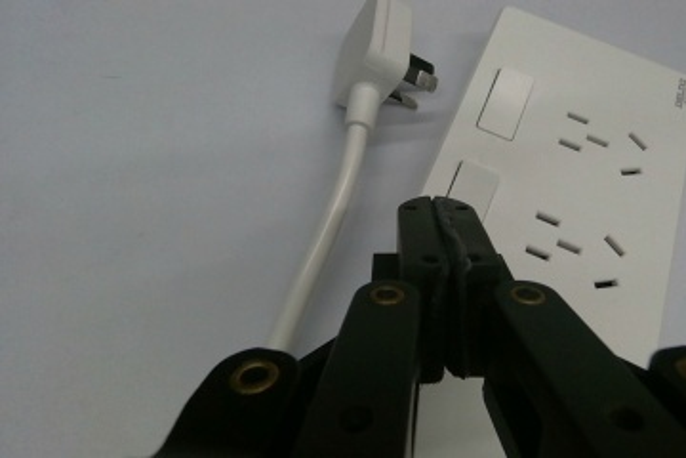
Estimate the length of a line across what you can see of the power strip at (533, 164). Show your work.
Actual size ≈ 8.4 cm
Edge pixels: (447, 128), (676, 224)
Size in the image = sqrt((676 - 447)^2 + (224 - 128)^2) = 248 px
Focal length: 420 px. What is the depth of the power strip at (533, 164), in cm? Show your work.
Distance = focal length * actual size / size in the image = 420 * 8.4 / 248 = 14.2 cm
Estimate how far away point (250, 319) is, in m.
0.139
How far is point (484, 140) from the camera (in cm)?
14.4
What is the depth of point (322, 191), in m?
0.158
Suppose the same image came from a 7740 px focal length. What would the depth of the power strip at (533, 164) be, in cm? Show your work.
Distance = focal length * actual size / size in the image = 7740 * 8.4 / 248 = 262.2 cm
